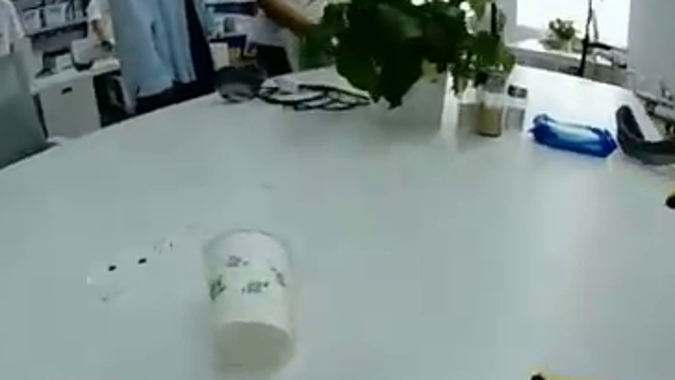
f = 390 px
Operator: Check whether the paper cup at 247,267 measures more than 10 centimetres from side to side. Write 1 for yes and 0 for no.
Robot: 0
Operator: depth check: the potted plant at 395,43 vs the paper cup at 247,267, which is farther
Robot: the potted plant
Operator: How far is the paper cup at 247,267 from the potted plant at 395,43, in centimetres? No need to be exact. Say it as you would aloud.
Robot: forty-nine centimetres
